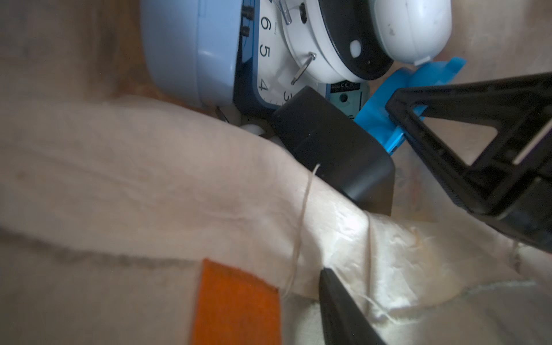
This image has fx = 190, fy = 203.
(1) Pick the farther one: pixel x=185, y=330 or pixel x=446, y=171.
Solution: Pixel x=446, y=171
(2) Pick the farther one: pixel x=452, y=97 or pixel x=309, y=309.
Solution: Pixel x=452, y=97
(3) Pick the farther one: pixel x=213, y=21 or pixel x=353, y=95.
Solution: Pixel x=353, y=95
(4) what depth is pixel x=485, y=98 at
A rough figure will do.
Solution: 10 centimeters
